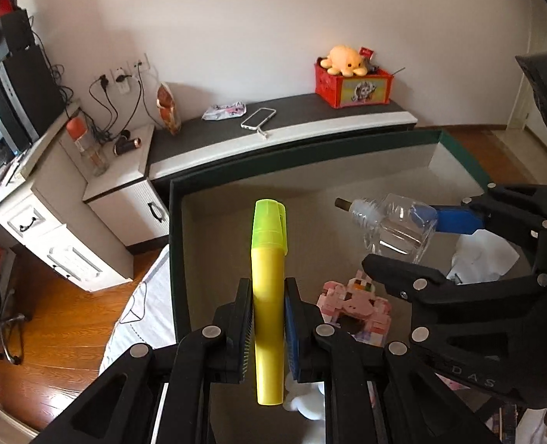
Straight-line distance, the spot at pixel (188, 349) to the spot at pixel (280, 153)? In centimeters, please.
15.3 centimeters
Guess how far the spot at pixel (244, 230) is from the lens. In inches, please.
7.9 inches
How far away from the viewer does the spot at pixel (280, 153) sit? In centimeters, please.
18.0 centimeters
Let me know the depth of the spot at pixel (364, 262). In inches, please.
5.2 inches
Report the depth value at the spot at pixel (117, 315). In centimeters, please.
85.7 centimeters
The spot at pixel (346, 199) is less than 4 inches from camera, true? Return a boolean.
False
